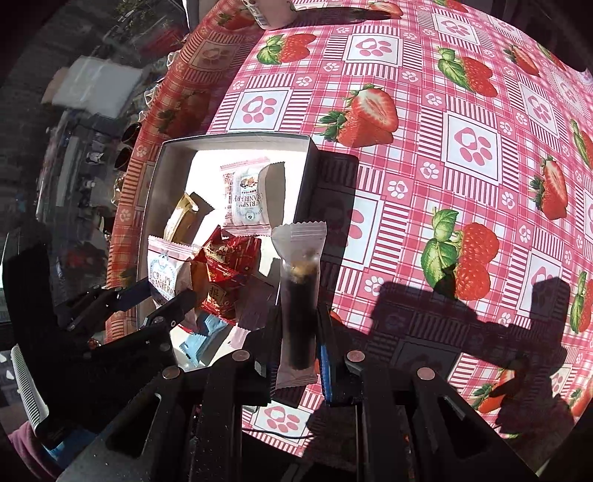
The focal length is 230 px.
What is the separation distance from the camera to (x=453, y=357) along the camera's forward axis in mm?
177

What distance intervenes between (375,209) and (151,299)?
316 millimetres

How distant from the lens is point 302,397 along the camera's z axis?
0.738 feet

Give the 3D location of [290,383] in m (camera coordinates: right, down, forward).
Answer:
(-0.005, 0.082, 0.129)

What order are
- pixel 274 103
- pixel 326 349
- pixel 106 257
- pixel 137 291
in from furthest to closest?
pixel 106 257
pixel 274 103
pixel 137 291
pixel 326 349

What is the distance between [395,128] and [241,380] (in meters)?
0.243

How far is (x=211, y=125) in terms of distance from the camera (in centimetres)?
26.0

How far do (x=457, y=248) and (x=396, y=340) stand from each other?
106 millimetres

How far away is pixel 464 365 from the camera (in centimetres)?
17.2

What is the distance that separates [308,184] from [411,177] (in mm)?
100

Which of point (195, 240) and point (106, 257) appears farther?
point (106, 257)

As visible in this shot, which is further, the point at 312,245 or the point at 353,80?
the point at 353,80

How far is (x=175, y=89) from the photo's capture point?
0.805ft

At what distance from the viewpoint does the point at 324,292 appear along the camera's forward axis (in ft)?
0.717

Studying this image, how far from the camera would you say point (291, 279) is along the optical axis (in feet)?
0.360

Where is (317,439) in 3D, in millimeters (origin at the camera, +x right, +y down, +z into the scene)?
(23, 235, 218)

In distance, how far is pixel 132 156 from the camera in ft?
0.758
